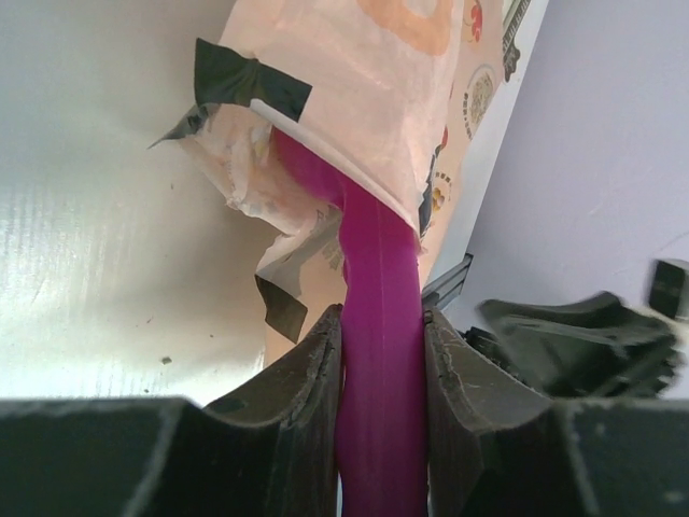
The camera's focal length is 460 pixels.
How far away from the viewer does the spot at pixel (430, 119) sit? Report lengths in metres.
0.149

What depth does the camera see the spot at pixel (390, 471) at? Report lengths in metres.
0.097

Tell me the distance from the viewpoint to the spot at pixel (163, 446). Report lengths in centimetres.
3.5

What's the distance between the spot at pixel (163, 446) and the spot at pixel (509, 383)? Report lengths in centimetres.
6.4

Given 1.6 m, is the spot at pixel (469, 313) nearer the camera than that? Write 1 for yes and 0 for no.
1

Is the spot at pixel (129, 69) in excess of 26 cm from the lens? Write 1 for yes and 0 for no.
0

